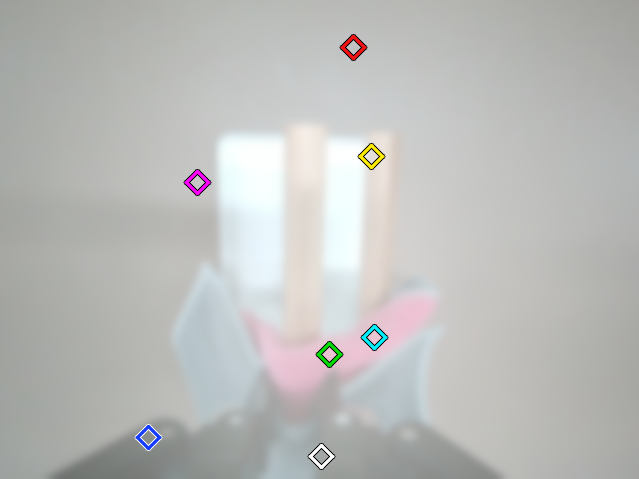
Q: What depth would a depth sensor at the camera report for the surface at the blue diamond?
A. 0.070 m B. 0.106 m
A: B.
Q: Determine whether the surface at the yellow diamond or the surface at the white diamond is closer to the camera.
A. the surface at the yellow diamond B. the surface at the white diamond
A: B.
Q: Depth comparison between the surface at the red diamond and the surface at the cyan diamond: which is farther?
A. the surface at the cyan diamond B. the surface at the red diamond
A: B.
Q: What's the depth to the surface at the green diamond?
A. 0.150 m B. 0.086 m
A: A.
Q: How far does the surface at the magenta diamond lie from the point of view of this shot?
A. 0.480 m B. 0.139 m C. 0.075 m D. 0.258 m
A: D.
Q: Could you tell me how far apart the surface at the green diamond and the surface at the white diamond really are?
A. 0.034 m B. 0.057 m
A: B.
